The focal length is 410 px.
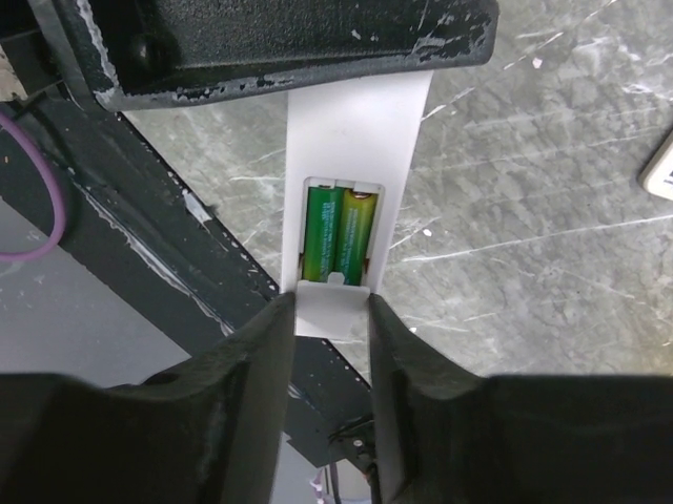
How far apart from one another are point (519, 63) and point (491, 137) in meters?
0.051

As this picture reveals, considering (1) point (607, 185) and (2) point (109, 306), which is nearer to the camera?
(1) point (607, 185)

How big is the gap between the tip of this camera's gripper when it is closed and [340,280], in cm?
0.8

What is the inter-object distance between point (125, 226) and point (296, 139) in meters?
0.258

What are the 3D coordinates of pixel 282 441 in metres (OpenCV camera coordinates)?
(-0.072, 0.223, 0.478)

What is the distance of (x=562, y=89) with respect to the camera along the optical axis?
0.284 m

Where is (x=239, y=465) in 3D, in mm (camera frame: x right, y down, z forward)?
(-18, 37, 71)

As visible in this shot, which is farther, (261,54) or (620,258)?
(620,258)

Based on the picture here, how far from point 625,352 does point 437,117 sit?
0.326 meters

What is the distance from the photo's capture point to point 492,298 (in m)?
0.379

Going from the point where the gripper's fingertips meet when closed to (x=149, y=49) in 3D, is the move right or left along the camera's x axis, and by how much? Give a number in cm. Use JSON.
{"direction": "left", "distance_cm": 3.4}

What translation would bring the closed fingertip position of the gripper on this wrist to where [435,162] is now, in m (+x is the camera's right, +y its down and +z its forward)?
(0.074, -0.084, 0.160)

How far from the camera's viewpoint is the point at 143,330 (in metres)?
0.382

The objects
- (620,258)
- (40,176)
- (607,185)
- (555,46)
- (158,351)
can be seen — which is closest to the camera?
(555,46)

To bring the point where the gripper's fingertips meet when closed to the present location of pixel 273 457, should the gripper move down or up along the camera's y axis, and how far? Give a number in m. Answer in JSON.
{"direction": "down", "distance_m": 0.033}

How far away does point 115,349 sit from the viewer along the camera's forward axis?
395 mm

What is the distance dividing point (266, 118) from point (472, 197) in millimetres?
168

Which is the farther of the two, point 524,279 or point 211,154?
point 524,279

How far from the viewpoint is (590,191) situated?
325 millimetres

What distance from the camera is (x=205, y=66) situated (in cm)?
8.8

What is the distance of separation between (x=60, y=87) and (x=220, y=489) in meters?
0.301

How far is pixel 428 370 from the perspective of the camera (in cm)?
7.9

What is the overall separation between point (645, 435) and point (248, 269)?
338 millimetres

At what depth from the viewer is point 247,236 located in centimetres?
33.8

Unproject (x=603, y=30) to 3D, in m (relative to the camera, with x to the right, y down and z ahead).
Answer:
(0.168, -0.142, 0.265)

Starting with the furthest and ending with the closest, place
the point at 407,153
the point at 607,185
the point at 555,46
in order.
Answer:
the point at 607,185 → the point at 555,46 → the point at 407,153

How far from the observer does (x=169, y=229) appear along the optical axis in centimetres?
33.0
